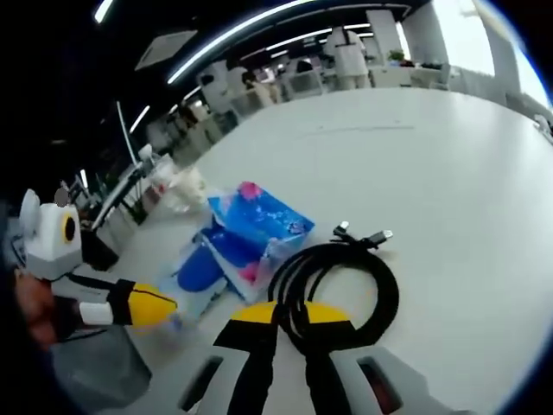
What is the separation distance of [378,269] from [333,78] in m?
3.063

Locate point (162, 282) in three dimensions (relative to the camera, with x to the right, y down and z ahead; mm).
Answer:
(-181, 99, 214)

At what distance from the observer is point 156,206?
50.9 cm

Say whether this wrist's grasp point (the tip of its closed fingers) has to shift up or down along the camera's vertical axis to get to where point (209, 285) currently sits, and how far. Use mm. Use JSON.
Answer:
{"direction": "down", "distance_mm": 31}

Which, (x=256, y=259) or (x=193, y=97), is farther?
(x=193, y=97)

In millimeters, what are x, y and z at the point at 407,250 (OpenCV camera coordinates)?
(120, 34, 149)

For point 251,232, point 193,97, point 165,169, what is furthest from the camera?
point 193,97

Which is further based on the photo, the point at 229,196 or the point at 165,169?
the point at 165,169

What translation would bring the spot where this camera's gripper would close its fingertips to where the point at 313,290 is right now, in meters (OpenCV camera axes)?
(0.013, 0.010, 0.021)

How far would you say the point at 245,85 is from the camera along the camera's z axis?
6.093 feet

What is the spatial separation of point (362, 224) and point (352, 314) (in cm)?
10.0

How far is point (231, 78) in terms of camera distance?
1.969 metres

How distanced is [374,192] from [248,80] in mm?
2370

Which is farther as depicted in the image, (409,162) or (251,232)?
(409,162)

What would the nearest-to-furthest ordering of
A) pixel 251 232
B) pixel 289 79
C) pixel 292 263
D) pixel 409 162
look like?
pixel 292 263, pixel 251 232, pixel 409 162, pixel 289 79

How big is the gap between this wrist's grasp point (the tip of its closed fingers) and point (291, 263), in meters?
0.043

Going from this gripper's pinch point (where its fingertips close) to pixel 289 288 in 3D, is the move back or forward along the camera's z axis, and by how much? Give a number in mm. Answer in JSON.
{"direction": "forward", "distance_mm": 33}

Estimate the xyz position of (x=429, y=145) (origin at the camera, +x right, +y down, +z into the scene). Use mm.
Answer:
(265, -129, 241)

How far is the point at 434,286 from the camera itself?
0.370ft

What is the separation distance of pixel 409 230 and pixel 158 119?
5353 mm

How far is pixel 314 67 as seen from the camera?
1.708 m

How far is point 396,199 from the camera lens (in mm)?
196

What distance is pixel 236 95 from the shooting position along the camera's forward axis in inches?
74.27

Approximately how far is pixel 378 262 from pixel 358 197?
0.336ft

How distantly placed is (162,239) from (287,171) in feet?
1.001

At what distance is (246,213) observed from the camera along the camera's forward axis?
8.61 inches

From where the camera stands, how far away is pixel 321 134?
401mm
